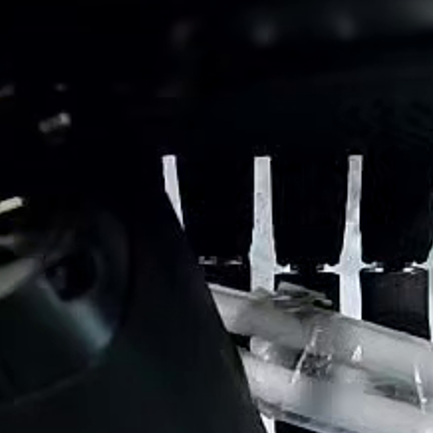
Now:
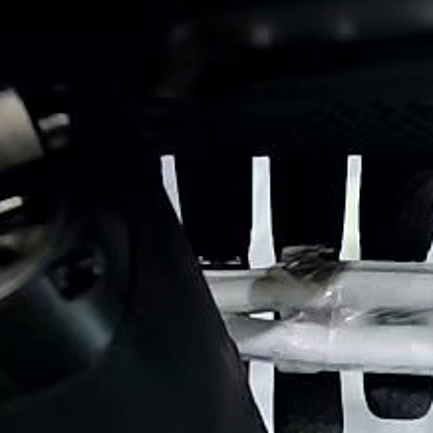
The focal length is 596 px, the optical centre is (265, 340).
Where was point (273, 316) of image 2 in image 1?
moved
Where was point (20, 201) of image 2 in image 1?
on the gripper
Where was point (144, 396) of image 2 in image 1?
on the gripper
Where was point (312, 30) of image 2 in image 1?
on the gripper
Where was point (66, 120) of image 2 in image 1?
on the gripper
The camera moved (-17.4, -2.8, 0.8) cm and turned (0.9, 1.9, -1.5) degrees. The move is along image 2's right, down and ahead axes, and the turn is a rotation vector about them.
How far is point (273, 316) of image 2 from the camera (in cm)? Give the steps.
Same point in image 1: it moved, so can't triangulate
Depth by eye ≈ 10.3 cm
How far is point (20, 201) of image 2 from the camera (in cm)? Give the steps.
Same point in image 1: it moves with the camera, so can't triangulate
Depth by eye ≈ 5.7 cm
